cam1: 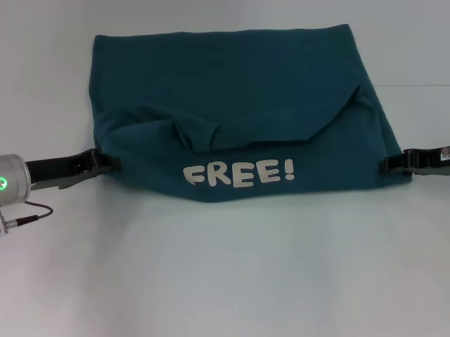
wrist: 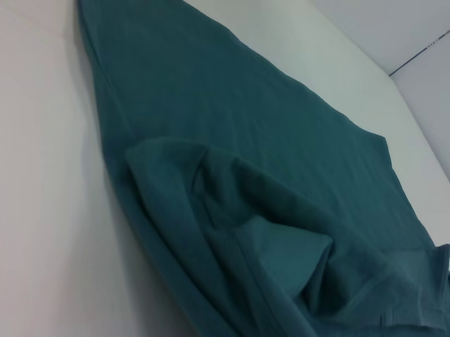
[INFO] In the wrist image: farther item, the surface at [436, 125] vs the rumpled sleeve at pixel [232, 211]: surface at [436, 125]
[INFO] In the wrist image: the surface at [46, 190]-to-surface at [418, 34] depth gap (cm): 80.5
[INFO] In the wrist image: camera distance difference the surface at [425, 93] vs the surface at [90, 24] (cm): 70.9
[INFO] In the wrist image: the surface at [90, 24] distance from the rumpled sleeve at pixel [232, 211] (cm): 17.5
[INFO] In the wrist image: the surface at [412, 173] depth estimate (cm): 74.5
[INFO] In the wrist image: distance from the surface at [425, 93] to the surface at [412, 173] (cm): 37.9
